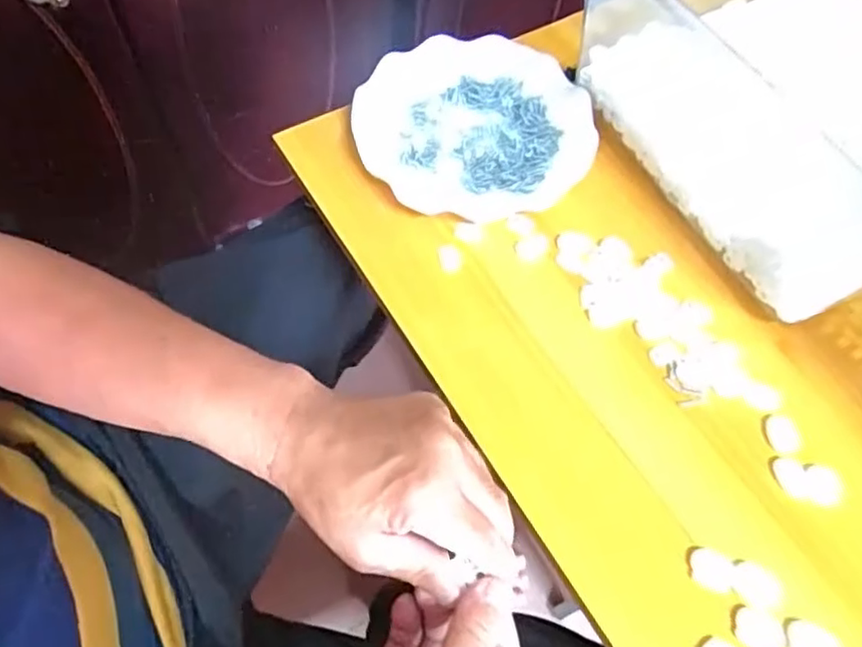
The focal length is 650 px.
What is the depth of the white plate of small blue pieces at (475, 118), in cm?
51.3
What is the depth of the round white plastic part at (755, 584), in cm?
35.6
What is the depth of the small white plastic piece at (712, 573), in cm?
35.8
